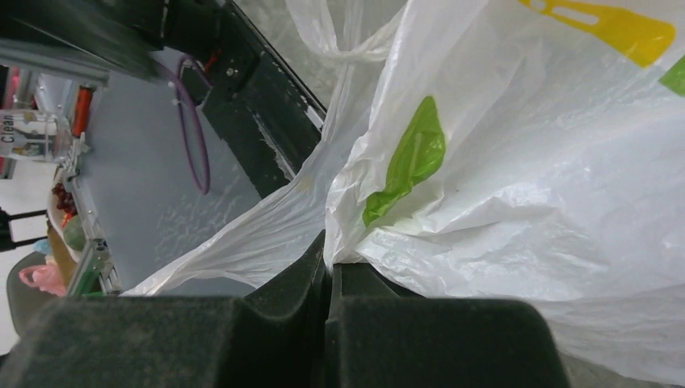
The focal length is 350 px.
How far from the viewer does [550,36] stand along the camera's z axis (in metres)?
0.228

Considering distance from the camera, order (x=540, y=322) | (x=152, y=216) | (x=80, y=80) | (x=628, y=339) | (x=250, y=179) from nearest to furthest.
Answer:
(x=540, y=322) → (x=628, y=339) → (x=250, y=179) → (x=152, y=216) → (x=80, y=80)

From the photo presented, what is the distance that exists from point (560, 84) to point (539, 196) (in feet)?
0.257

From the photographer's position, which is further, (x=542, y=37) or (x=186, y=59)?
(x=186, y=59)

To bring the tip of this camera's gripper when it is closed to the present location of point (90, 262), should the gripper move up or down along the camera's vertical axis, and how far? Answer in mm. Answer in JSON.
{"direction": "down", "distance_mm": 121}

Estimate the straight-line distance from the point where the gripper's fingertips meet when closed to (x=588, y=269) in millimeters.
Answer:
147

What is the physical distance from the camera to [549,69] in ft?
0.736

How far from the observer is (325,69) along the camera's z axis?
1.168 ft

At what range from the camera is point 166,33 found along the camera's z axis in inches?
15.78

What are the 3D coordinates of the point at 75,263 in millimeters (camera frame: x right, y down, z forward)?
(-888, 229, 1125)

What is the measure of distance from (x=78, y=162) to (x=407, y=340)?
94.0 cm

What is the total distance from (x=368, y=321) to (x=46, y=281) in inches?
61.78

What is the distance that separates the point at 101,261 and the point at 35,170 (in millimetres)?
1775

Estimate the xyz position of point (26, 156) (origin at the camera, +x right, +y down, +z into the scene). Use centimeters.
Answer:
(-72.0, -8.0, 77.3)

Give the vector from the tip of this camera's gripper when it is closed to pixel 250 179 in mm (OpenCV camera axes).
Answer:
(-110, -34, 264)

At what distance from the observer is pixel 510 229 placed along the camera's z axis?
0.199 meters

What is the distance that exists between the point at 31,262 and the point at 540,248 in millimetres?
1592

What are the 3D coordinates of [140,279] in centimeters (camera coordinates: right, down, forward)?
(-35.2, 14.6, 58.6)

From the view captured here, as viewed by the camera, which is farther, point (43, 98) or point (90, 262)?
point (43, 98)

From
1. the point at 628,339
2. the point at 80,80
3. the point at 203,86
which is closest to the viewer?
the point at 628,339

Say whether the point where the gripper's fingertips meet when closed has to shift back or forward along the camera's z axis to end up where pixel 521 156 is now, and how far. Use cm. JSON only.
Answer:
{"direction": "forward", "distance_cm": 6.1}

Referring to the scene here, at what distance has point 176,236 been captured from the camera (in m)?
0.516

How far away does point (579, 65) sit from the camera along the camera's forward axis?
220 mm

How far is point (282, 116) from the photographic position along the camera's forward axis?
38.9 cm

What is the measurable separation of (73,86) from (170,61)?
0.433 m

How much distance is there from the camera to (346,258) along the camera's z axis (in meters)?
0.107

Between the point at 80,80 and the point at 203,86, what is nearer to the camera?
the point at 203,86
